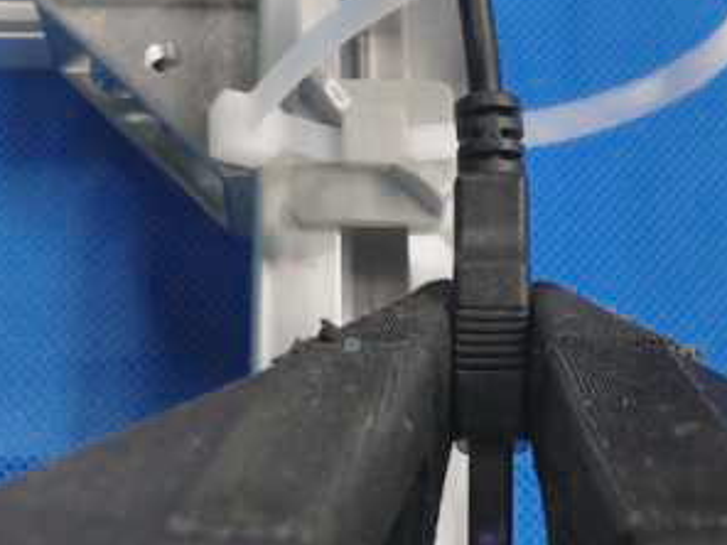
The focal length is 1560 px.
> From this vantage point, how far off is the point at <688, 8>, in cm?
It's roughly 24.5 centimeters from the lens.
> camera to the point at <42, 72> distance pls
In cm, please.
It's 23.6 centimeters away.
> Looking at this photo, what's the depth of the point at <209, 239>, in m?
Depth: 0.224 meters.
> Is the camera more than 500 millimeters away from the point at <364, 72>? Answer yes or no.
No
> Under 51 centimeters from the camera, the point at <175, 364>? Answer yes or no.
Yes
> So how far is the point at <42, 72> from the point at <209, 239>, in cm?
About 3.8 centimeters apart.
